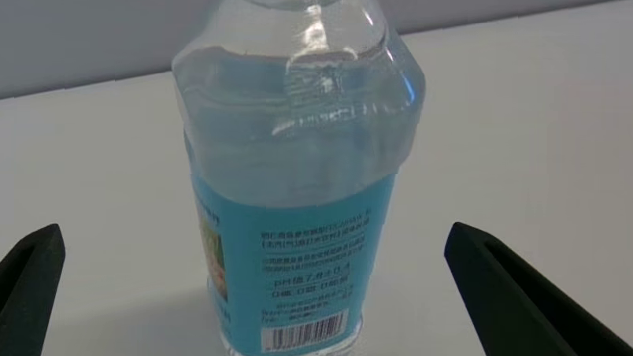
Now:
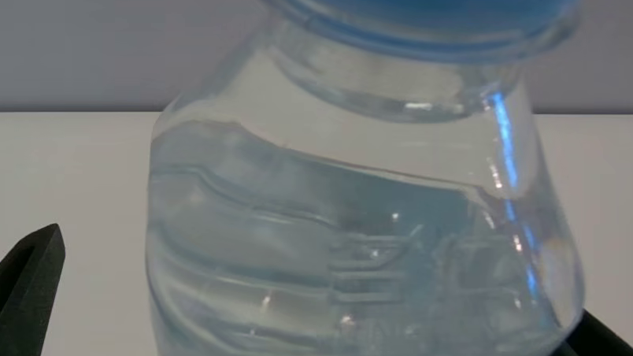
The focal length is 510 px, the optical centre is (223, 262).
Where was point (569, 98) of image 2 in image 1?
[502, 0]
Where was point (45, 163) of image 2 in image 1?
[59, 132]
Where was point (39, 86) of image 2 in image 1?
[41, 69]
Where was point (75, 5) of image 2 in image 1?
out of view
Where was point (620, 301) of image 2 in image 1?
[547, 161]
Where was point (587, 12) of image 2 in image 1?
out of view
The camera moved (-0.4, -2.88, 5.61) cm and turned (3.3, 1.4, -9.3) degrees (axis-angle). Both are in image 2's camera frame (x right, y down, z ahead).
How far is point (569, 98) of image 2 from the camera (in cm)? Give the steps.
Match in image 1: (502, 0)
Lens distortion: small
With the camera's turn undone = (502, 0) rotated by (-3.3, -1.4, 9.3) degrees = (514, 84)
Disparity in x = 514 - 569 = -55 px
Pixels from centre = 514 - 223 = 291 px
Depth = (focal length * move right - pixels from centre * move ahead) / disparity = (510 * (-0.4) - 291 * 5.61) / (-55) = (-204 - 1632.51) / (-55) = -1836.51 / (-55) = 33.4 cm
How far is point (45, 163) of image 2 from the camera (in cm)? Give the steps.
Match in image 1: (59, 132)
Lens distortion: small
With the camera's turn undone = (59, 132) rotated by (-3.3, -1.4, 9.3) degrees = (68, 136)
Disparity in y = 136 - 163 = -27 px
Pixels from centre = 136 - 262 = -126 px
Depth = (focal length * move down - pixels from centre * move ahead) / disparity = (510 * (-2.88) - (-126) * 5.61) / (-27) = (-1468.8 - (-706.86)) / (-27) = -761.94 / (-27) = 28.2 cm
